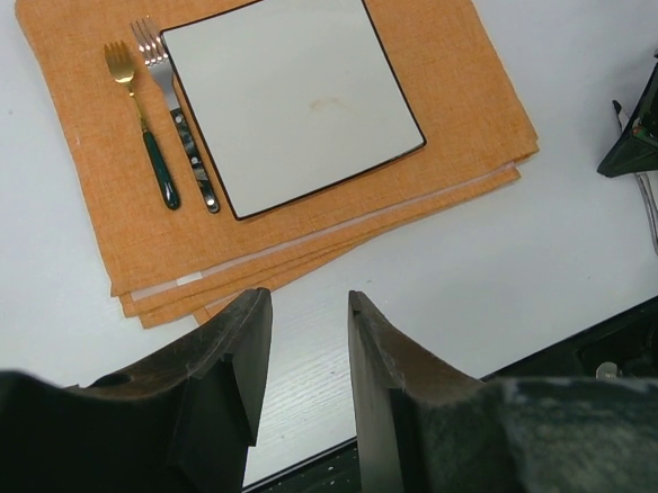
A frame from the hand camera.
Q1. I'm checking: the surface at (105, 322) further than 300 mm from the camera? Write 1 for yes and 0 for no.
A1. 1

Q2. What is the distance between the camera and the surface at (233, 179)?
A2. About 452 mm from the camera.

Q3. Compute the depth of the surface at (604, 221) in camera coordinates.
A3. Approximately 503 mm.

